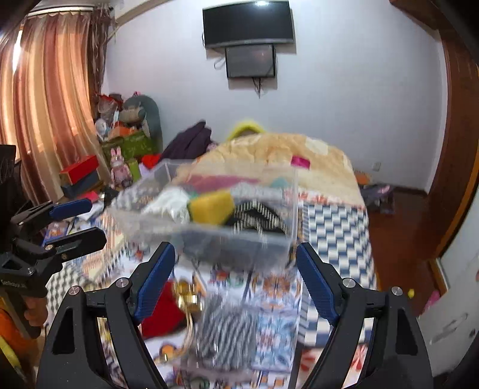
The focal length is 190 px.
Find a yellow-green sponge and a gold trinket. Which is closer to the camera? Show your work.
Yellow-green sponge: at (213, 206), depth ≈ 21.6 cm
Gold trinket: at (187, 295), depth ≈ 17.0 cm
Comparison: 17.0 < 21.6
Closer: gold trinket
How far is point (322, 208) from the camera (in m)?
0.308
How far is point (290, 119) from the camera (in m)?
1.442
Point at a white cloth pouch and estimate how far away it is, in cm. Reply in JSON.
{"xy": [171, 203], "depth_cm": 25.4}
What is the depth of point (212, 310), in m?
0.169
